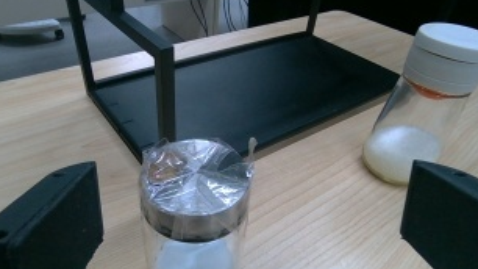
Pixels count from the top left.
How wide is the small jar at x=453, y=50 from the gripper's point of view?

The estimated width of the small jar at x=453, y=50 is 57 mm.

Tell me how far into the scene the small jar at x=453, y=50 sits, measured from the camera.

From the viewpoint of this photo, the small jar at x=453, y=50 is 244 mm away.

